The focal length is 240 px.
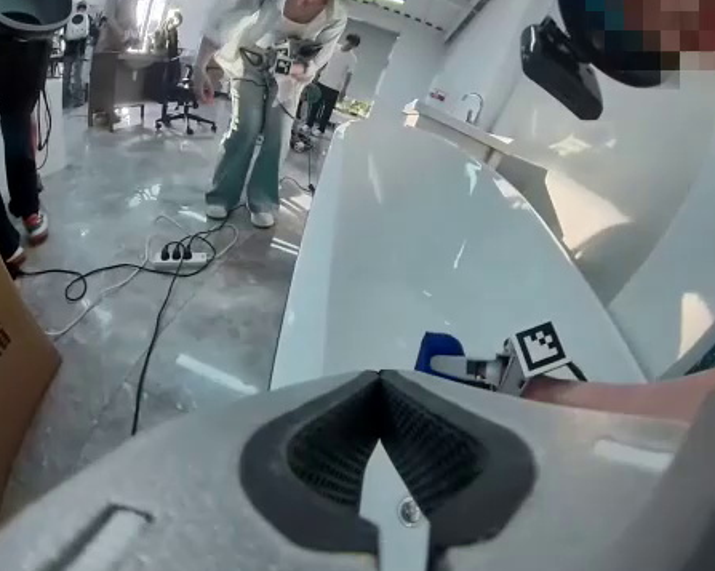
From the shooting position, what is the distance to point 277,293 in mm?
892

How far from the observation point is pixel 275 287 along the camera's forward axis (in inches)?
35.77

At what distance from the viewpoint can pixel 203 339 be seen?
2.193ft

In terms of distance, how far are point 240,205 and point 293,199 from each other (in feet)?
1.180

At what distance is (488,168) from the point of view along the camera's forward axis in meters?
0.793

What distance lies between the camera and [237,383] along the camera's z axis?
61.9 centimetres

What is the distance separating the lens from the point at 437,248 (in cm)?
80.3

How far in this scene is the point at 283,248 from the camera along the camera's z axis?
1.093 m

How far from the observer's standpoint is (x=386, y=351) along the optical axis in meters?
0.702

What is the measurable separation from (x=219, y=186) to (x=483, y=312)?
130.8cm

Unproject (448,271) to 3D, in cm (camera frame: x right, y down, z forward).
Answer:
(31.8, -4.7, 80.6)

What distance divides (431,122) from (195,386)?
1.266m

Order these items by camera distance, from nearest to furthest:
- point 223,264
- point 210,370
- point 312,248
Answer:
1. point 312,248
2. point 210,370
3. point 223,264

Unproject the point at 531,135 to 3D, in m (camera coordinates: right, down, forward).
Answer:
(0.920, -0.783, 0.938)

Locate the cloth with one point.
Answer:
(439, 352)

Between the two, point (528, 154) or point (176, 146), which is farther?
point (176, 146)

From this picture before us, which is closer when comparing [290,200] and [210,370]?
[210,370]

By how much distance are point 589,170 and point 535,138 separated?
1.532 ft

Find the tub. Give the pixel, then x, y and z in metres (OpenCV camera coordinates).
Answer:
(413,235), at (0.191, -0.169, 0.795)
